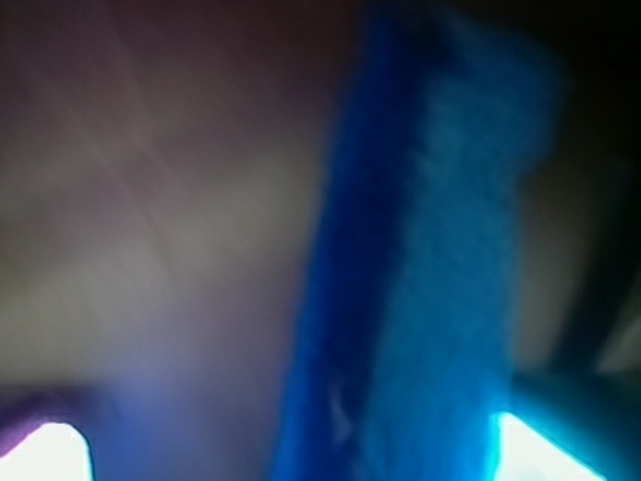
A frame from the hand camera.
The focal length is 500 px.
Q1. what is distance of the surface at (191, 357) to the camera
A1. Depth: 65 mm.

Q2. How far is the surface at (581, 283) away from the surface at (345, 204)?
A2. ~36 mm

Q3. Tell me how far into the scene the surface at (349, 201) sits, measured from the camera.
A3. I'd say 70 mm.

Q4. How long would a straight line from the surface at (349, 201) to the surface at (162, 117) be?
A4. The distance is about 28 mm.

Q5. Say the depth of the surface at (591, 11).
A5. The surface at (591, 11) sits about 76 mm away.

Q6. What's the distance from my viewpoint to the surface at (581, 283)?
A6. It's about 74 mm away.

